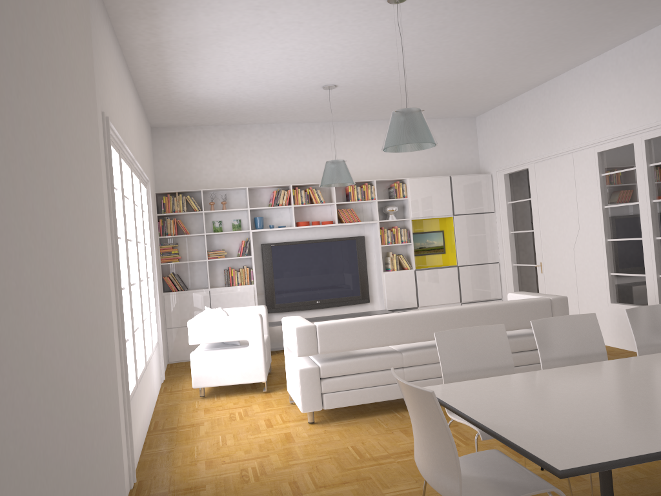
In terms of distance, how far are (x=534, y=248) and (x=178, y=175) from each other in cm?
603

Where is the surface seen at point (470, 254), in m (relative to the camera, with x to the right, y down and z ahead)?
(2.28, 0.31, 9.32)

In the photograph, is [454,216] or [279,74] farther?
[454,216]

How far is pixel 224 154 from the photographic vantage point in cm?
889

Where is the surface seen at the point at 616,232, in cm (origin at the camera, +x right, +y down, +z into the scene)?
(341, -4, 681)

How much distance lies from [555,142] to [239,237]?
4747 mm

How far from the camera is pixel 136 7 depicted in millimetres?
4513

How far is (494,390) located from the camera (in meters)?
2.85

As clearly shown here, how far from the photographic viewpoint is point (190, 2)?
450 centimetres

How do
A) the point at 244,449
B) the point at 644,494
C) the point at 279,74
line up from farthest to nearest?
the point at 279,74 → the point at 244,449 → the point at 644,494

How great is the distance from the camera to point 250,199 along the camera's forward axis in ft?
29.1

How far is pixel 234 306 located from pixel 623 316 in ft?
17.0

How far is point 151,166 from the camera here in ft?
26.4

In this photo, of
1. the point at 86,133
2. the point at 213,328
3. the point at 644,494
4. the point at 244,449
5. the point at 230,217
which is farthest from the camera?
the point at 230,217

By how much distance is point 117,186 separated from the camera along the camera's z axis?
460 cm

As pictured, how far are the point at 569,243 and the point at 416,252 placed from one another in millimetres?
2529

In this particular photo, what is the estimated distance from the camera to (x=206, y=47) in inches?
217

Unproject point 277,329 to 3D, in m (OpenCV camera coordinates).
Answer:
(-0.82, 1.45, 8.88)

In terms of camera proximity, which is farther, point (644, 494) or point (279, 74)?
point (279, 74)

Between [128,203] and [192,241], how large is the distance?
3304 millimetres

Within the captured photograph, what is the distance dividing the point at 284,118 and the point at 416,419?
692 centimetres

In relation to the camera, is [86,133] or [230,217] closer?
[86,133]

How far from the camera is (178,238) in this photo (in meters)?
8.60
